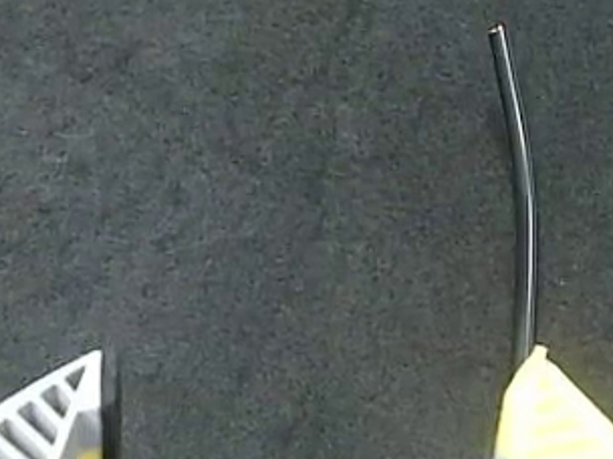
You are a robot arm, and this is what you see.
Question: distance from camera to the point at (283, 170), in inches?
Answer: Estimated at 9.6 inches.

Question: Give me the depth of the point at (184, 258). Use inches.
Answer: Its depth is about 8.9 inches.

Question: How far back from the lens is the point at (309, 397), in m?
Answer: Around 0.219 meters.

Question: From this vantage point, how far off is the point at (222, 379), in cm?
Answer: It's about 21.7 centimeters away.

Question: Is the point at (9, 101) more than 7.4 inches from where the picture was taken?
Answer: yes

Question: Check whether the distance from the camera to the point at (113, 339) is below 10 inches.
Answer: yes

